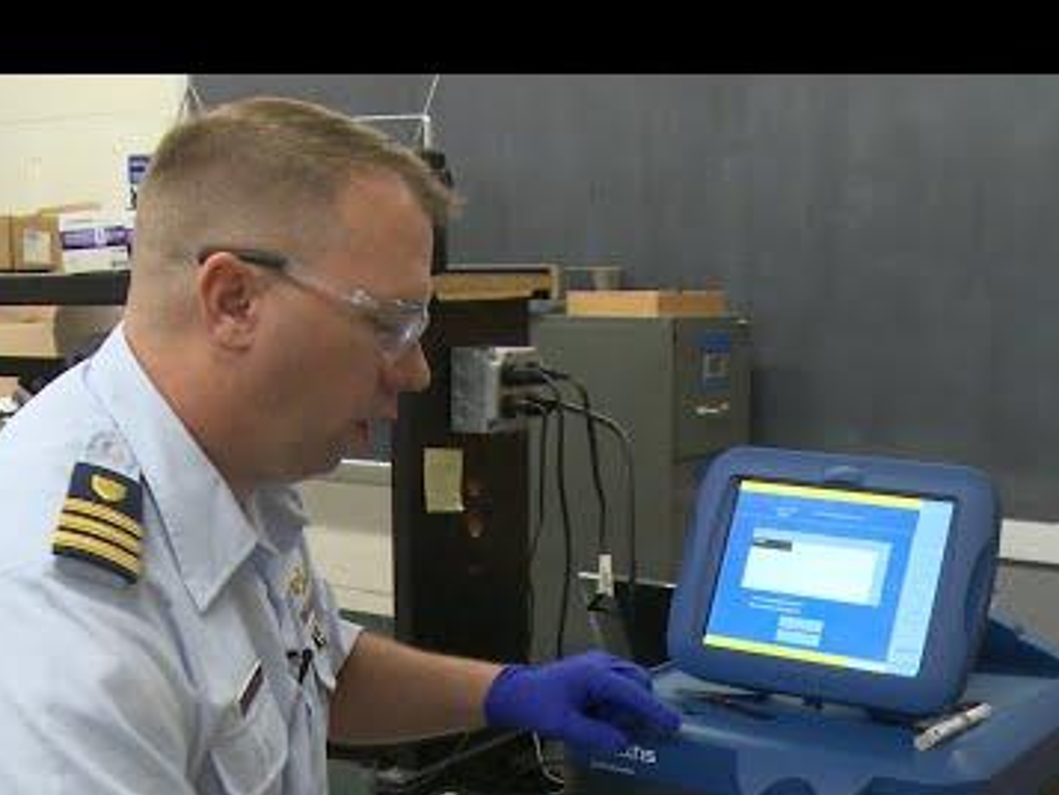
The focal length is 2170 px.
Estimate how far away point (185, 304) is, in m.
1.790
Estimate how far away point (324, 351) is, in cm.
180.1
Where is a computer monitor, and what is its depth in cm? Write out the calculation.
Position in the image: (838, 576)
Edges: (680, 576), (992, 579)
Span in the image = √((992 - 680)² + (579 - 576)²) = 312 px
Real span ≈ 29.5 cm
Distance = focal length × real span / span in the image = 2170 × 29.5 / 312 = 205.2 cm
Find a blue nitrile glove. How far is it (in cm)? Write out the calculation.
Position in the image: (579, 701)
Edges: (487, 695), (677, 713)
Span in the image = √((677 - 487)² + (713 - 695)²) = 191 px
Real span ≈ 18.7 cm
Distance = focal length × real span / span in the image = 2170 × 18.7 / 191 = 212.5 cm
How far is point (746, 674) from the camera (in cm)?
209.0
